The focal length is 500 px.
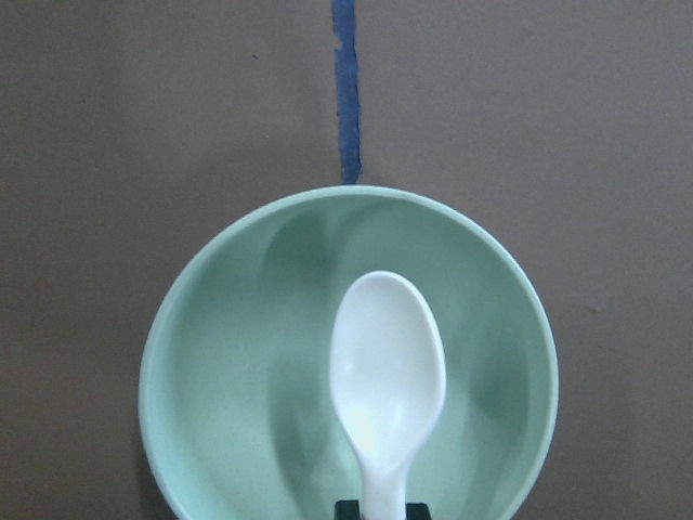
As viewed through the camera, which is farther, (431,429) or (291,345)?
(291,345)

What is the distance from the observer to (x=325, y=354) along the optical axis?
205mm

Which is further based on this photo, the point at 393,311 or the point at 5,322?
the point at 5,322

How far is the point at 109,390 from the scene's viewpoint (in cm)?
20.5

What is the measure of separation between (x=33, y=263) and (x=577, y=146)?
0.750 ft

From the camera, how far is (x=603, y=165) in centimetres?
21.5

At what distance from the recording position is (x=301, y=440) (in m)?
0.201

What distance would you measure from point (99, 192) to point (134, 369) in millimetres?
73

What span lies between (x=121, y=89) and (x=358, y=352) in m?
0.142

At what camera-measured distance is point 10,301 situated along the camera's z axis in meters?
0.200

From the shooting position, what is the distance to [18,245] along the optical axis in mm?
199

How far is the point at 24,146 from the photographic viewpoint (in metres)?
0.197

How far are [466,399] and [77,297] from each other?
161mm

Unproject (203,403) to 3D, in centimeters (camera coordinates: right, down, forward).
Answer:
(-5.4, 5.2, 18.8)

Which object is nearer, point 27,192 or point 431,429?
point 431,429

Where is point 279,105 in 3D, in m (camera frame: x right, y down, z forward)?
(-0.027, -0.064, 0.204)

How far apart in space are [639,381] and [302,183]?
0.560 feet

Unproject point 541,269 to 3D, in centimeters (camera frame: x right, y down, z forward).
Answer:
(8.3, 0.3, 21.6)

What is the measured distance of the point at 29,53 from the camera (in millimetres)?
195

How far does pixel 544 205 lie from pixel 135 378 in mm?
185

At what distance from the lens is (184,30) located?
0.652 feet
